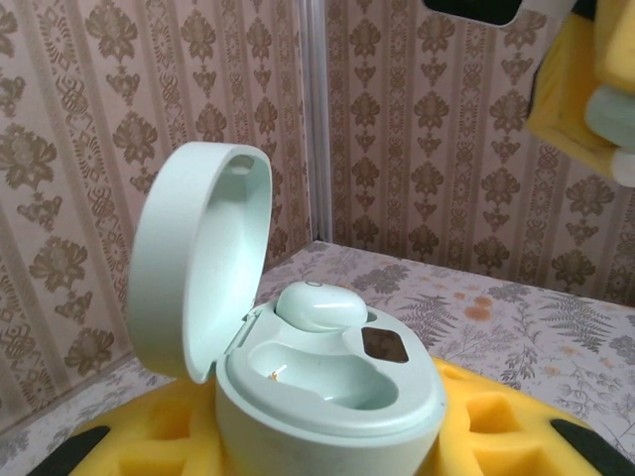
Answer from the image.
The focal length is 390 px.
Operator: Depth-wise, which is further back, the spot at (x=490, y=19) or the spot at (x=570, y=310)? Tell me briefly.
Robot: Farther: the spot at (x=570, y=310)
Operator: Which object, the spot at (x=450, y=354) or the spot at (x=552, y=301), has more distance to the camera? Tell me briefly.
Robot: The spot at (x=552, y=301) is further.
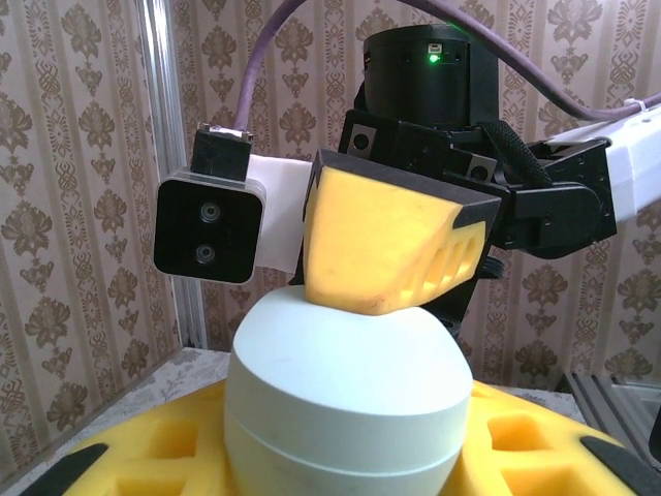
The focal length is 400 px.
Operator: Depth-wise, which is further back, the spot at (x=537, y=419) or the spot at (x=148, y=22)? Tell me briefly.
Robot: Farther: the spot at (x=148, y=22)
Operator: Which object, the spot at (x=11, y=186) or the spot at (x=201, y=183), has more distance to the camera? Tell me briefly.
Robot: The spot at (x=11, y=186) is further.
